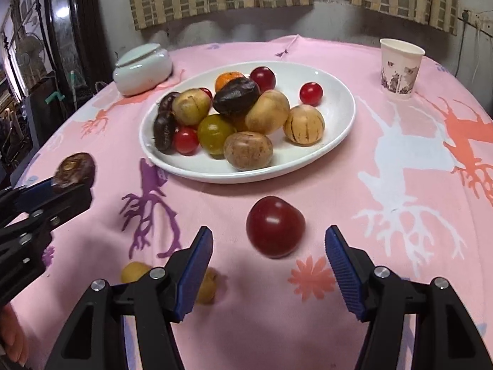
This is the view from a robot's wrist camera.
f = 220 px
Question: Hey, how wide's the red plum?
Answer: Approximately 1.5 in

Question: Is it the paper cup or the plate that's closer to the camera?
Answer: The plate

